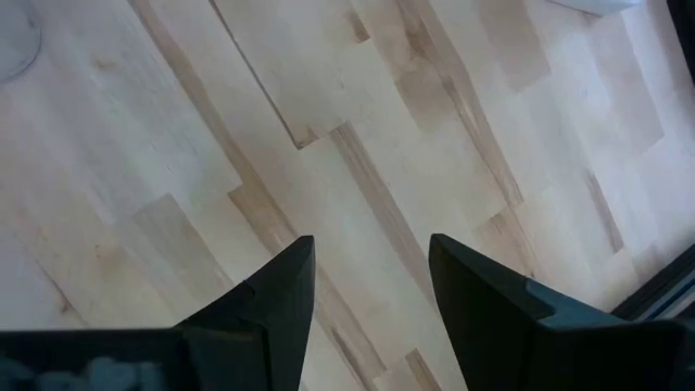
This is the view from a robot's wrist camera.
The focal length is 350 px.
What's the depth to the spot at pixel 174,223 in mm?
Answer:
234mm
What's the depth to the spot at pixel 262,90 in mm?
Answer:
241mm
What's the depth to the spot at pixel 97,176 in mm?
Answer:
221mm
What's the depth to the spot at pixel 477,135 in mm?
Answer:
283mm
